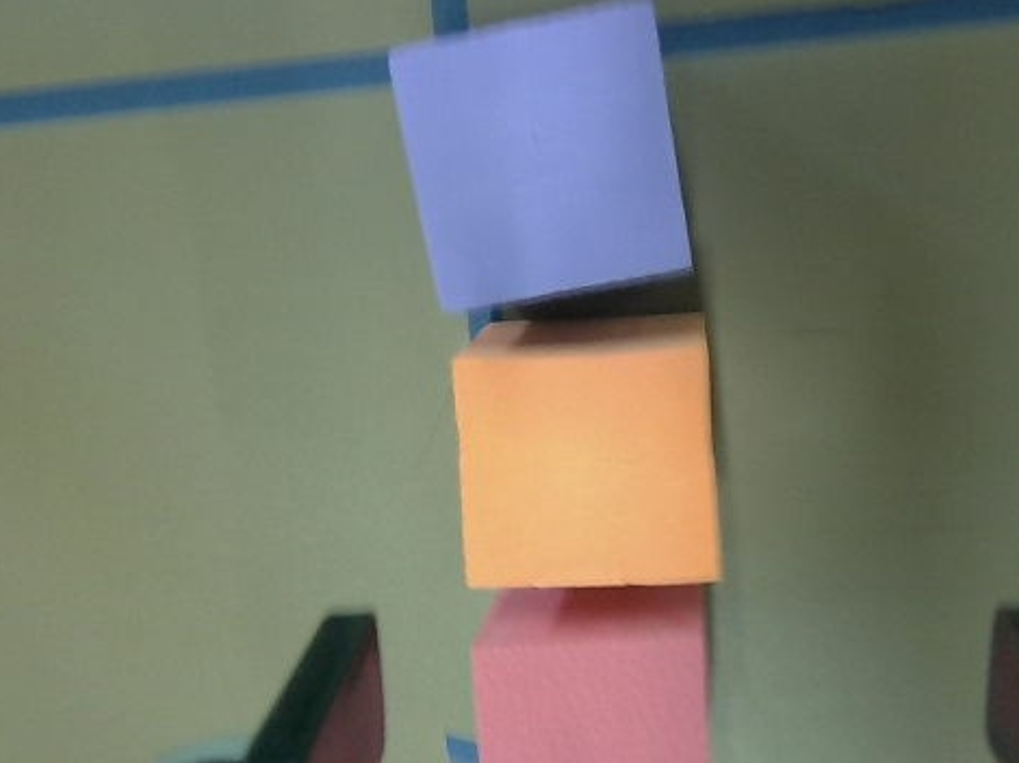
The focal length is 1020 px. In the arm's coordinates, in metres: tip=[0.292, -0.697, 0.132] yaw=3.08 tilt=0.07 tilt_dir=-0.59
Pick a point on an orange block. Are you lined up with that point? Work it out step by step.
Orange block: at (586, 456)
Going straight down, the gripper lands at: (689, 485)
Gap right in the image ≈ -0.023 m
Gap up in the image ≈ 0.007 m
Image right, in the arm's axes = (cos(yaw), sin(yaw)) = (cos(3.08), sin(3.08)) = (-0.998, 0.062)
Image up, in the arm's axes = (-sin(yaw), cos(yaw)) = (-0.062, -0.998)
Move = gap right × image right + gap up × image up = -0.023 × (-0.998, 0.062) + 0.007 × (-0.062, -0.998) = (0.023, -0.008) m
Goal = tip + move = (0.292, -0.697) + (0.023, -0.008) = (0.315, -0.705) m
Distance to move = √(0.023² + (-0.008)²) = 0.024 m
Lined up (within 0.02 m)? 0.024 ≥ 0.02, so no
